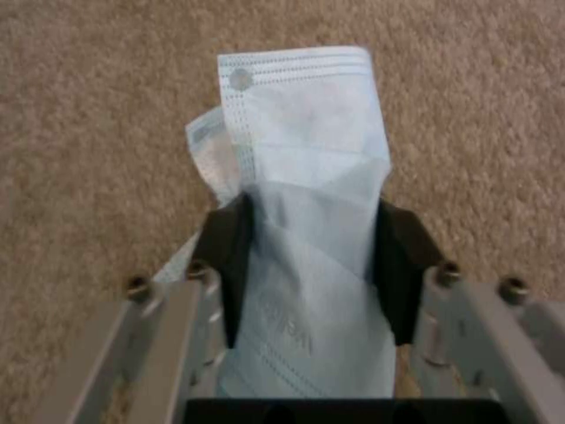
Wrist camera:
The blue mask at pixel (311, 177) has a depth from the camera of 12.0 centimetres.
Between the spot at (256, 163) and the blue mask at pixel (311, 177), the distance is 2.3 centimetres.
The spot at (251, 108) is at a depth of 12.9 centimetres.
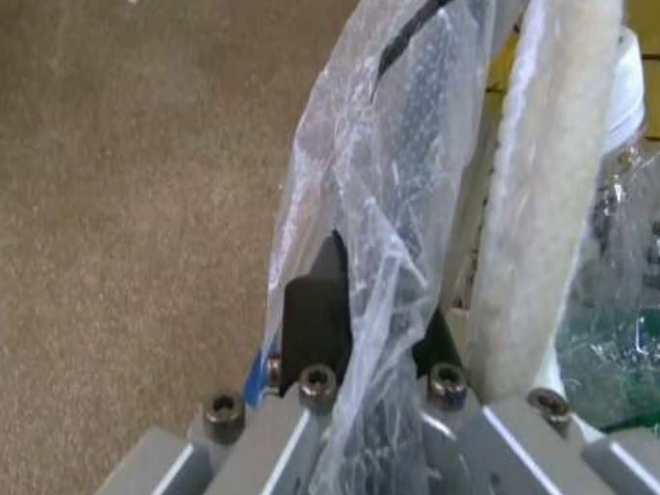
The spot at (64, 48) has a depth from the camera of 54.6 centimetres.
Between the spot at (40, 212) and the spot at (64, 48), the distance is 18.8 centimetres.
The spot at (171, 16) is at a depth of 62.9 centimetres.
